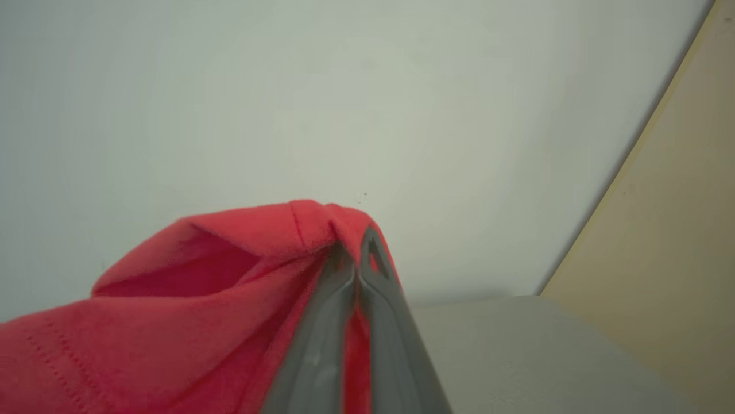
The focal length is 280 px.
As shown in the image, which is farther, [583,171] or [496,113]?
[583,171]

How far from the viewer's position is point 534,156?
23.46 inches

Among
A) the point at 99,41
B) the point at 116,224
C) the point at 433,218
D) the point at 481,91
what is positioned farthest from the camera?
the point at 433,218

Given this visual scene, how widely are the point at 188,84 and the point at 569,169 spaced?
781 millimetres

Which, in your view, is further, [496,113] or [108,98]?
[496,113]

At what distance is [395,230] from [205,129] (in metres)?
0.364

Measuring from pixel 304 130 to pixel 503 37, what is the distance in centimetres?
34.2

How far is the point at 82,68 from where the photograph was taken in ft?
0.975

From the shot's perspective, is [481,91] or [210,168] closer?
[210,168]

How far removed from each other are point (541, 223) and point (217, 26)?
31.31 inches

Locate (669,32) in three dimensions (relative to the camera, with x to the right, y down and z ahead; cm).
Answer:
(61.5, -39.8, 52.3)

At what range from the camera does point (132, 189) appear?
376 millimetres

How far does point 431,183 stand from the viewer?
21.40 inches

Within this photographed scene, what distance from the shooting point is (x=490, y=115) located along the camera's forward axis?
0.503 m

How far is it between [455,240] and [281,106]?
459mm

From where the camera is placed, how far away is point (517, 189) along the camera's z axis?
2.074 ft

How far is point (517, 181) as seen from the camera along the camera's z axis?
2.027ft

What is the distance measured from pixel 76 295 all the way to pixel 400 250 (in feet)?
1.860

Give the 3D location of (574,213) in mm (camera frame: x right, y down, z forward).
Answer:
(570, -37, 762)

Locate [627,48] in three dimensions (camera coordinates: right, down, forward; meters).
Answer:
(0.507, -0.349, 0.517)

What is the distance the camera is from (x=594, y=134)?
0.627 m

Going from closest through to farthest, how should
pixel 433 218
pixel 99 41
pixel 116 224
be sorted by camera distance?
pixel 99 41 → pixel 116 224 → pixel 433 218

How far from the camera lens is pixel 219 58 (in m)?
0.340
